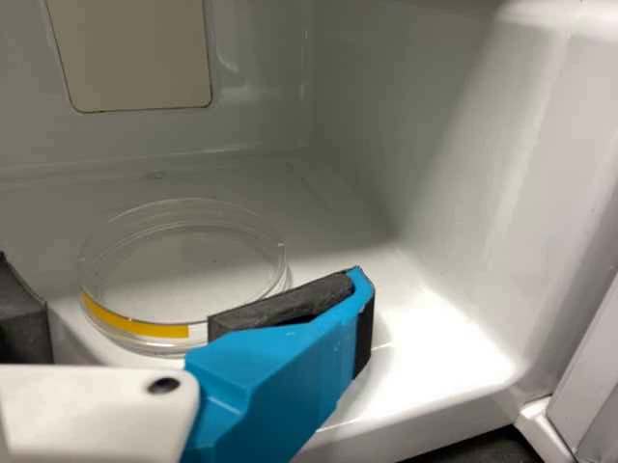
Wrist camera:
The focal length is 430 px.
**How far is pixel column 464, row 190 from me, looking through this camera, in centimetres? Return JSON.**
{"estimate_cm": 18.8}

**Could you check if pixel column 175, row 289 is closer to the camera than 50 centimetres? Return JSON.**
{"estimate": true}

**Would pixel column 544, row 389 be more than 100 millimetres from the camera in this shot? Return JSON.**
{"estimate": true}

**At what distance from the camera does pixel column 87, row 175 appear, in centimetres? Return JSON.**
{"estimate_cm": 30.5}

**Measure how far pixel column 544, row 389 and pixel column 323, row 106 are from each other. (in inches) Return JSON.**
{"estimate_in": 9.1}

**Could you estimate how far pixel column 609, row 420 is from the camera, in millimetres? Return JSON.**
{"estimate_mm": 143}

